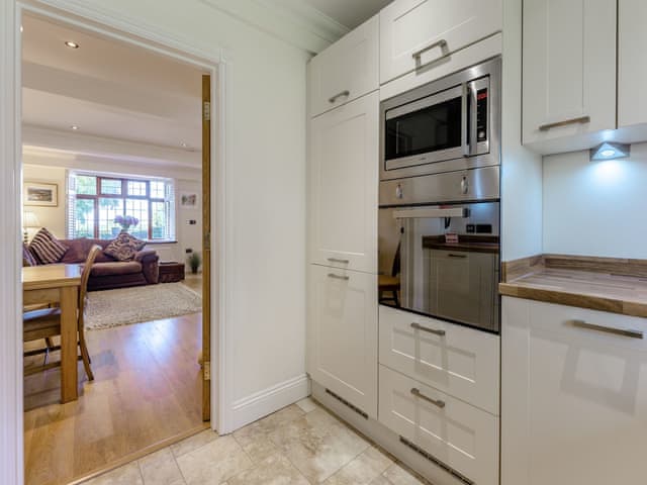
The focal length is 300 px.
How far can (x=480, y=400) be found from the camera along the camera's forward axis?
122 centimetres

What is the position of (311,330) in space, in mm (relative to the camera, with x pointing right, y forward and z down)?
(-80, 2076, 609)

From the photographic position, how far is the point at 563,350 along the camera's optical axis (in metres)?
1.03

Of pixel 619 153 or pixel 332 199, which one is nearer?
pixel 619 153

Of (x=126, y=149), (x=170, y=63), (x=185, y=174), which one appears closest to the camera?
(x=170, y=63)

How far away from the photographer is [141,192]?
729cm

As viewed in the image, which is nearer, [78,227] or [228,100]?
[228,100]

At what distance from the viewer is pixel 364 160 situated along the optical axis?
167cm

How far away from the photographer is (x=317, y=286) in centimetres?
201

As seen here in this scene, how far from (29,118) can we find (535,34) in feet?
20.0

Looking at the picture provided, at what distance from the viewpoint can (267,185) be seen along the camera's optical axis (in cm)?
190

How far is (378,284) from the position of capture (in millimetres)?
1608

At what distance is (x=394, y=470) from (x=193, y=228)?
7529 millimetres

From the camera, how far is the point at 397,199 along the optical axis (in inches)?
59.0

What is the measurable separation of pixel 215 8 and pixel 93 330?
140 inches

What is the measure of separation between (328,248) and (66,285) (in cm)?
184

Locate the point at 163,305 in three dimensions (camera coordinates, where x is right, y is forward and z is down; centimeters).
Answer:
(-238, 449, 94)

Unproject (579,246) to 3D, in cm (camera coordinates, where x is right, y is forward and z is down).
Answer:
(123, 145, 2)

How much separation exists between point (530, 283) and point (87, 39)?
122 inches

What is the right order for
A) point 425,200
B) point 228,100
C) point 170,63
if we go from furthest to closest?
point 170,63
point 228,100
point 425,200

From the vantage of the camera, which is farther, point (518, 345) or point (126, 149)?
point (126, 149)

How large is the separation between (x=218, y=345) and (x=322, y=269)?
76 cm

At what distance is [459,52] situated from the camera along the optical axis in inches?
49.3
